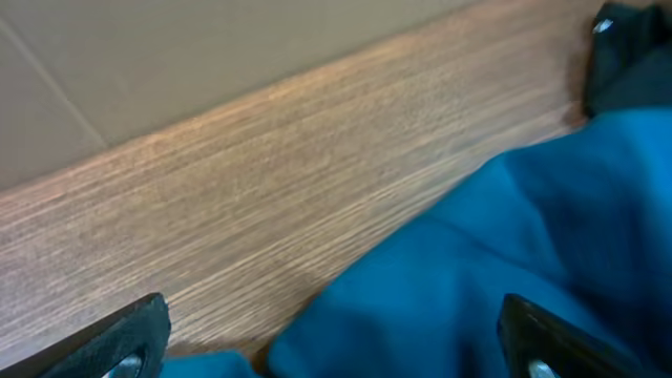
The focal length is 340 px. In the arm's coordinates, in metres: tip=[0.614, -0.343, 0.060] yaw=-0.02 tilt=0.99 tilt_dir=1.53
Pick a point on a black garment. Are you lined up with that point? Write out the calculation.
Black garment: pixel (628, 80)
Going straight down, the gripper lands at: (330, 335)
Offset right in the image ≈ 0.185 m
Offset up in the image ≈ 0.148 m
Image right, in the arm's axes = (cos(yaw), sin(yaw)) = (cos(-0.02), sin(-0.02)) = (1.000, -0.020)
Image up, in the arm's axes = (-sin(yaw), cos(yaw)) = (0.020, 1.000)
Move = offset right * image right + offset up * image up = 0.185 * (1.000, -0.020) + 0.148 * (0.020, 1.000) = (0.188, 0.144) m
Goal = tip + move = (0.614, -0.343) + (0.188, 0.144) = (0.802, -0.199) m
Length of the move = sqrt(0.188^2 + 0.144^2) = 0.237 m
Lined up (within 0.02 m)? 0.237 >= 0.02, so no
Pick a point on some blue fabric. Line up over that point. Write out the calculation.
Blue fabric: pixel (547, 231)
Going straight down, the gripper lands at: (330, 335)
Offset right in the image ≈ 0.105 m
Offset up in the image ≈ 0.047 m
Image right, in the arm's axes = (cos(yaw), sin(yaw)) = (cos(-0.02), sin(-0.02)) = (1.000, -0.020)
Image up, in the arm's axes = (-sin(yaw), cos(yaw)) = (0.020, 1.000)
Move = offset right * image right + offset up * image up = 0.105 * (1.000, -0.020) + 0.047 * (0.020, 1.000) = (0.106, 0.045) m
Goal = tip + move = (0.614, -0.343) + (0.106, 0.045) = (0.720, -0.298) m
Length of the move = sqrt(0.106^2 + 0.045^2) = 0.115 m
Already lined up (within 0.02 m)? 0.115 >= 0.02, so no
